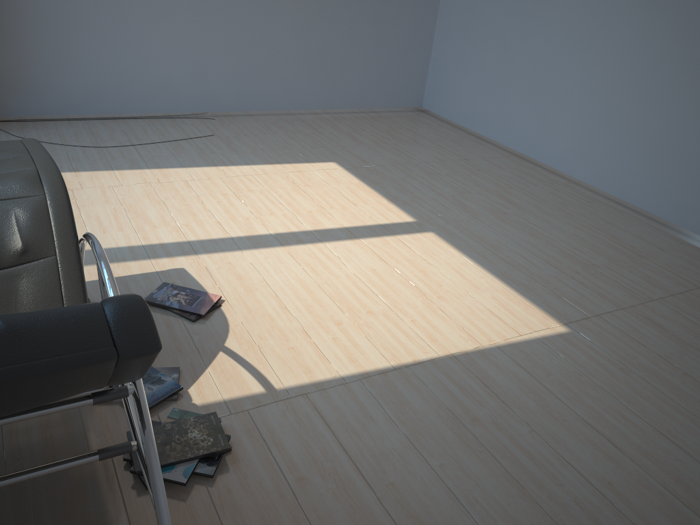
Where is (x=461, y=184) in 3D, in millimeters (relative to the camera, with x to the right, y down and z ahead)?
(901, -635, 4917)

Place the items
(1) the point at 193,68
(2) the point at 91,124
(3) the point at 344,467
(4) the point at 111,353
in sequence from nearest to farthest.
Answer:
(4) the point at 111,353 → (3) the point at 344,467 → (2) the point at 91,124 → (1) the point at 193,68

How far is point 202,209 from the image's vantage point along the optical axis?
3.91m

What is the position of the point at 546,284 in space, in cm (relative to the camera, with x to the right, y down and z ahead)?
(114, 13, 352)

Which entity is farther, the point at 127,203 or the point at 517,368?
the point at 127,203

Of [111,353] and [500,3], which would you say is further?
[500,3]

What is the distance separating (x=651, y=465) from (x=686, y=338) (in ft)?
3.68

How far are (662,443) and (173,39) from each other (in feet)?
16.0

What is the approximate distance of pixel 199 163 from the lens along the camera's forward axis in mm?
4648

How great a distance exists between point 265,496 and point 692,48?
4.18 meters

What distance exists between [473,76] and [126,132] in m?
3.43

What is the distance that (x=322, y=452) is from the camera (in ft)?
7.14

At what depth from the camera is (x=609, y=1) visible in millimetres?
4753

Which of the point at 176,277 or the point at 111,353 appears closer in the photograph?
the point at 111,353

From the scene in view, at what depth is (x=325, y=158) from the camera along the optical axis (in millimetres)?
5094

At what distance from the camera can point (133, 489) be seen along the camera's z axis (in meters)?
1.94

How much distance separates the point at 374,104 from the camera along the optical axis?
668 centimetres

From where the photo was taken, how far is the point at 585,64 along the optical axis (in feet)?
16.5

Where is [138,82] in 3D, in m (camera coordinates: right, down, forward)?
(-1.88, -1.60, 5.38)

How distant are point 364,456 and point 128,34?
14.5ft

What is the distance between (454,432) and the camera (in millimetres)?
2344

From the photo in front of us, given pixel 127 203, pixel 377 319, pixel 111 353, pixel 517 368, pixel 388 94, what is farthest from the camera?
pixel 388 94

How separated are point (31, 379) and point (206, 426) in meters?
1.15
